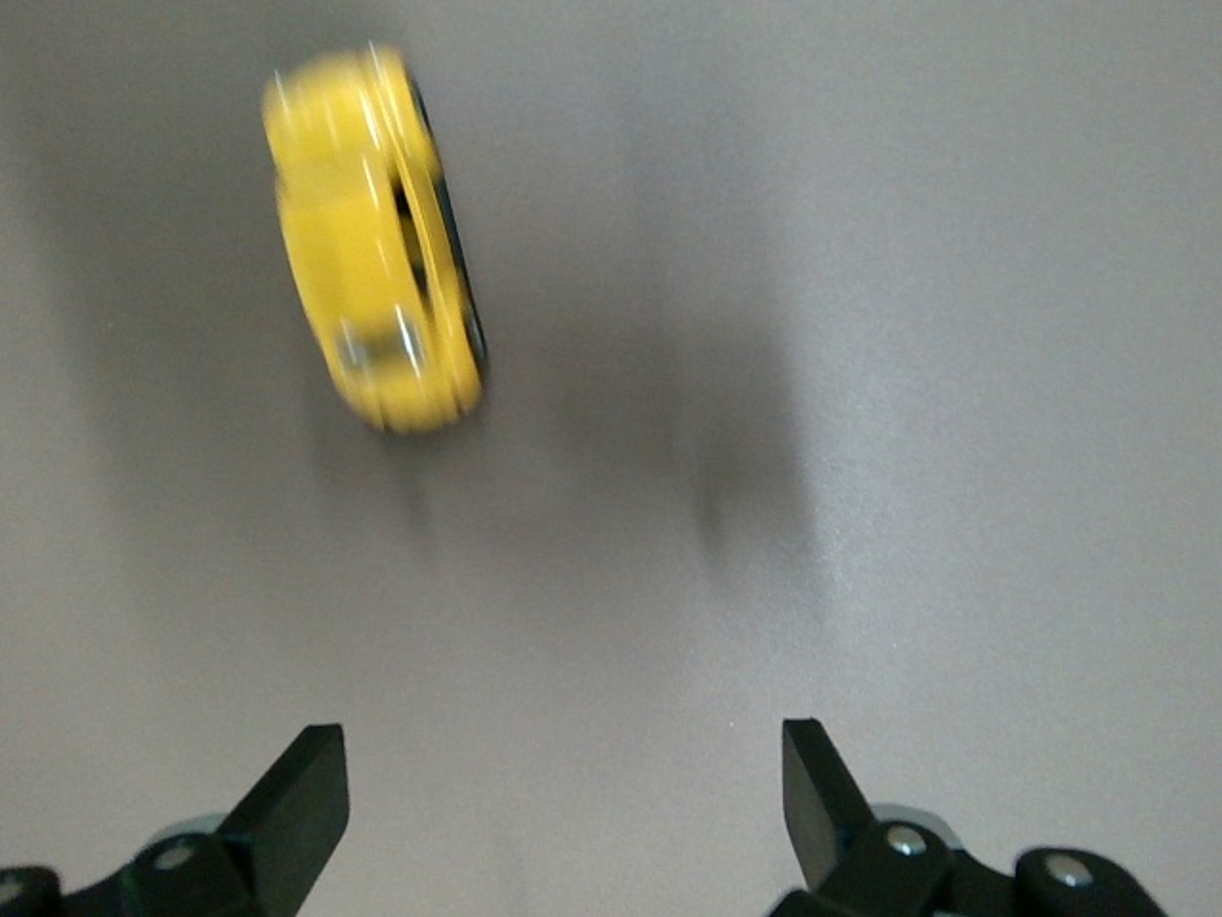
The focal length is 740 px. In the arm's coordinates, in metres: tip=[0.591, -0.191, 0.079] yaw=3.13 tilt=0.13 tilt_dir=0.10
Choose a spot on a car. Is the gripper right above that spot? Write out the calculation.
Car: at (363, 195)
Going straight down, the gripper lands at: (612, 611)
Gap right in the image ≈ -0.063 m
Gap up in the image ≈ 0.127 m
Image right, in the arm's axes = (cos(yaw), sin(yaw)) = (cos(3.13), sin(3.13)) = (-1.000, 0.012)
Image up, in the arm's axes = (-sin(yaw), cos(yaw)) = (-0.012, -1.000)
Move = gap right * image right + gap up * image up = -0.063 * (-1.000, 0.012) + 0.127 * (-0.012, -1.000) = (0.061, -0.128) m
New position = tip + move = (0.591, -0.191) + (0.061, -0.128) = (0.652, -0.319) m
Distance to move = sqrt(0.061^2 + (-0.128)^2) = 0.142 m
Lined up (within 0.02 m)? 0.142 >= 0.02, so no
